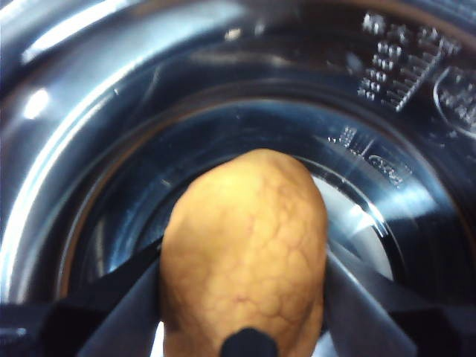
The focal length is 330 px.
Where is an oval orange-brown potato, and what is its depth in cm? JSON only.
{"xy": [243, 258], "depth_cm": 8.6}
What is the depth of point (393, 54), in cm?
10.6
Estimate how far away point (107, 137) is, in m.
0.148
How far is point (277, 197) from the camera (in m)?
0.095
